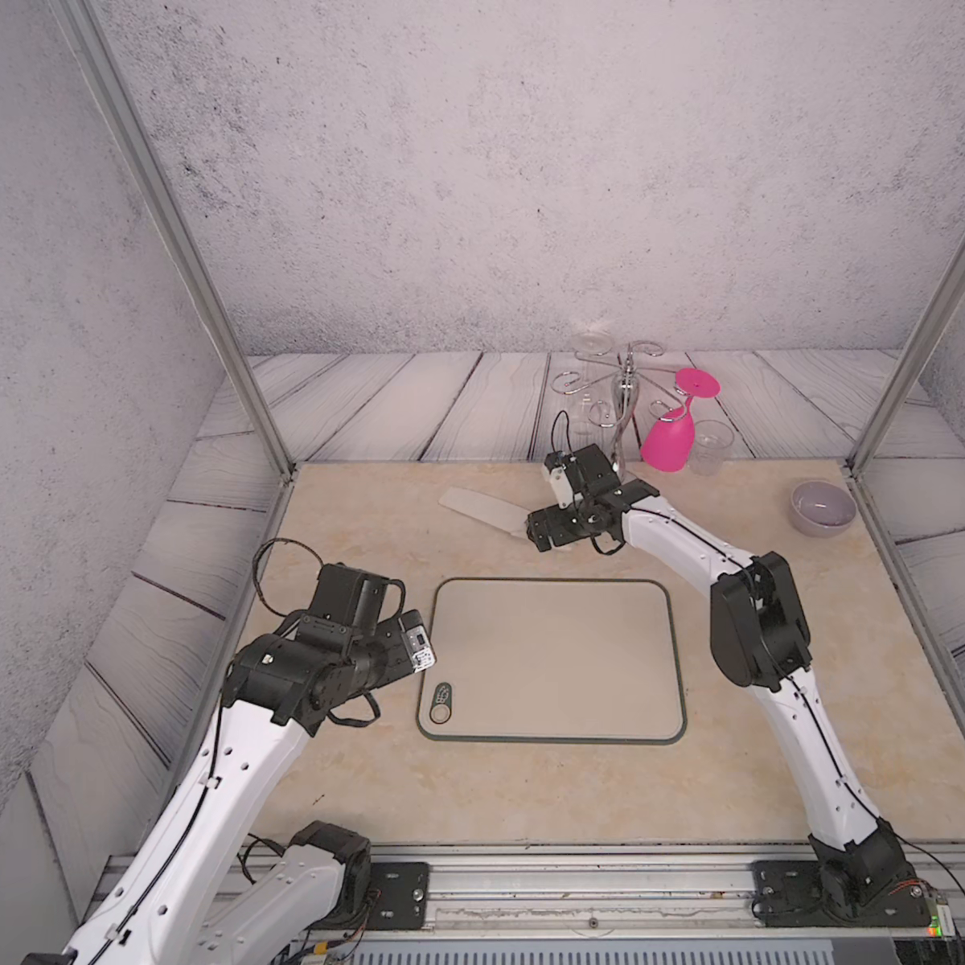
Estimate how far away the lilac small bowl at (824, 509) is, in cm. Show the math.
Opposite edges: (788, 509), (859, 509)
True size ≈ 13.3 cm
Size in the image = 859 - 788 = 71 px
Focal length ≈ 610 px
Distance from the camera = focal length * true size / size in the image = 610 * 13.3 / 71 = 114.3 cm
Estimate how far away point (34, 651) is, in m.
0.653
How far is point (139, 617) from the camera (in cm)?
83.1
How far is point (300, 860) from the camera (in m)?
0.620
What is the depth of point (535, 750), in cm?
86.6
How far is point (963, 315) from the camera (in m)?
0.966
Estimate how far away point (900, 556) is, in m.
1.143
